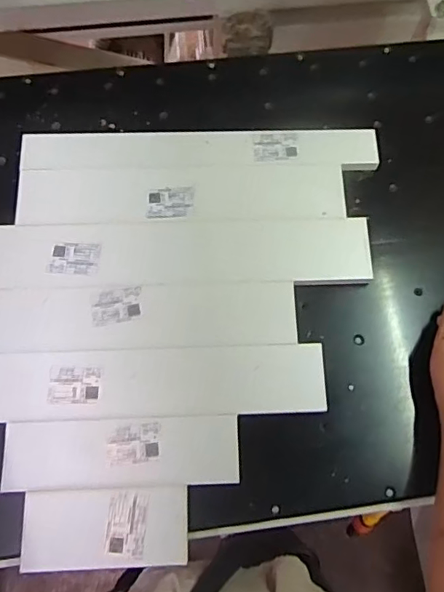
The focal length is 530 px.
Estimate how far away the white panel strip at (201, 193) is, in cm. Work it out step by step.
Edges: (16, 199), (343, 189)
Real span ~ 40.6 cm
Apparent span = sqrt((343 - 16)**2 + (199 - 189)**2) = 327 px
Depth = focal length * real span / apparent span = 530 * 40.6 / 327 = 65.8 cm
